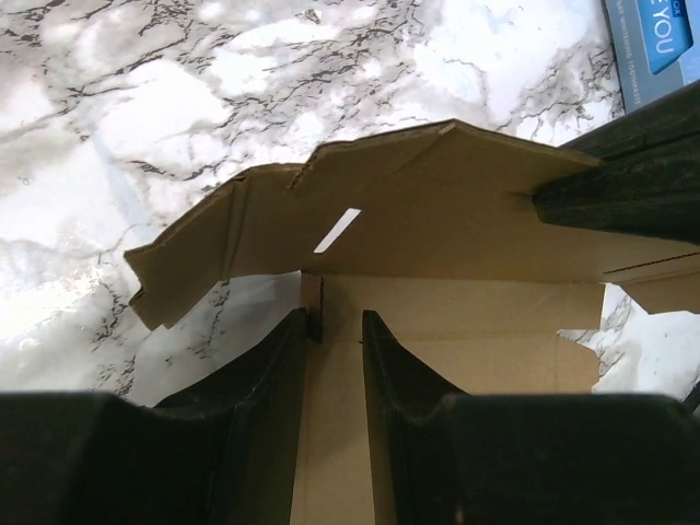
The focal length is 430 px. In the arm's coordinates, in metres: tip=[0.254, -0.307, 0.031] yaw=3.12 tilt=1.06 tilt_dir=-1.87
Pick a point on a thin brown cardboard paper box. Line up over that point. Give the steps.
Thin brown cardboard paper box: pixel (445, 251)
Spot straight below the gripper: (319, 321)
Gap right in the image ≈ 0.029 m
Gap up in the image ≈ 0.023 m
Image right, in the arm's axes = (cos(yaw), sin(yaw)) = (cos(3.12), sin(3.12)) = (-1.000, 0.022)
Image up, in the arm's axes = (-sin(yaw), cos(yaw)) = (-0.022, -1.000)
Move = gap right × image right + gap up × image up = 0.029 × (-1.000, 0.022) + 0.023 × (-0.022, -1.000) = (-0.030, -0.022) m
Target = tip + move = (0.254, -0.307) + (-0.030, -0.022) = (0.224, -0.329) m
Length of the move = √((-0.030)² + (-0.022)²) = 0.037 m
Lined up to begin with (within 0.02 m)? 0.037 ≥ 0.02, so no
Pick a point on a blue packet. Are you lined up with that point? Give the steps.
Blue packet: pixel (667, 33)
Spot straight below the gripper: (319, 321)
Gap right in the image ≈ 0.199 m
Gap up in the image ≈ 0.160 m
Image right, in the arm's axes = (cos(yaw), sin(yaw)) = (cos(3.12), sin(3.12)) = (-1.000, 0.022)
Image up, in the arm's axes = (-sin(yaw), cos(yaw)) = (-0.022, -1.000)
Move = gap right × image right + gap up × image up = 0.199 × (-1.000, 0.022) + 0.160 × (-0.022, -1.000) = (-0.203, -0.156) m
Target = tip + move = (0.254, -0.307) + (-0.203, -0.156) = (0.051, -0.463) m
Length of the move = √((-0.203)² + (-0.156)²) = 0.256 m
Lined up (within 0.02 m)? 0.256 ≥ 0.02, so no
